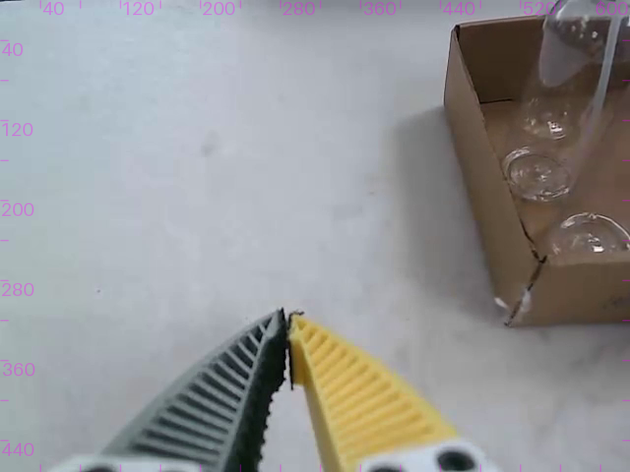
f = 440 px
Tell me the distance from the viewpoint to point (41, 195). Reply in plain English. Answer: The camera is 27.5cm from point (41, 195).
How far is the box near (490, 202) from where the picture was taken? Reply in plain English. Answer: I'd estimate 20.0cm.
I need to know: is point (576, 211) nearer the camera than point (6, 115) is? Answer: Yes.
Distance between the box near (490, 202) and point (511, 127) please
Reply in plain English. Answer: approx 8.0cm
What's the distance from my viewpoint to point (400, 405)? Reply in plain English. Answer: Somewhere near 9.5cm.
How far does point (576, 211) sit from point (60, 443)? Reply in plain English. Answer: approx 25.9cm
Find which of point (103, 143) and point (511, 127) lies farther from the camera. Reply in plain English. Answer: Farther: point (103, 143)
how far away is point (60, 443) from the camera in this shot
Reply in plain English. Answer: Point (60, 443) sits about 18.6cm away.
